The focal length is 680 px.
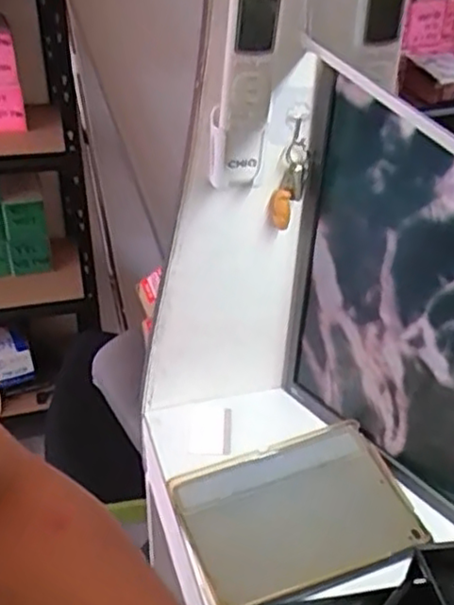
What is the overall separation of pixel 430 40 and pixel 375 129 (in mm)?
1034

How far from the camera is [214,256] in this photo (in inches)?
29.55

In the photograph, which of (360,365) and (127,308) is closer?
(360,365)

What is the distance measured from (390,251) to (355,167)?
0.091 metres

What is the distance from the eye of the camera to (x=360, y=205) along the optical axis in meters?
0.689

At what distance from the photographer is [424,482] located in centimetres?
75.3

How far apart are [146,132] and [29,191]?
27.6 cm

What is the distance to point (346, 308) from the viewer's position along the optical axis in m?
0.740

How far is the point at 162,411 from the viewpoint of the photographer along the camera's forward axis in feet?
2.761

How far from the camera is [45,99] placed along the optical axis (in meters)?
1.434

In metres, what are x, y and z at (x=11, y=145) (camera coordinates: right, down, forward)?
(-0.399, -0.289, 1.305)

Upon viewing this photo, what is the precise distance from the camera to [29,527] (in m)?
0.379

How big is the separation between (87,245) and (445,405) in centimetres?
96.1

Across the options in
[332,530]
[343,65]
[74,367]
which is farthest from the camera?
[74,367]

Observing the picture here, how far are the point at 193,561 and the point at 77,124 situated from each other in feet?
2.915

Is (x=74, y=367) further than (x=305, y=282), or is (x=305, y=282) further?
(x=74, y=367)

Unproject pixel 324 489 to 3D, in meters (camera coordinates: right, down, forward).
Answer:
(0.108, 0.207, 0.741)

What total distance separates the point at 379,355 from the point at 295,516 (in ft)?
0.644

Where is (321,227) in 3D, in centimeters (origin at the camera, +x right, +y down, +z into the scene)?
(10.1, -7.9, 73.0)

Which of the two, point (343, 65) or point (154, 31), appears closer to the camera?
point (343, 65)

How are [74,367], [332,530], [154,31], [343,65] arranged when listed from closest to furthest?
[343,65] < [332,530] < [154,31] < [74,367]

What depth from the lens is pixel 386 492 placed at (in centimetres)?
74.5

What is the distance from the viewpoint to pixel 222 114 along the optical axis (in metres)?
0.631
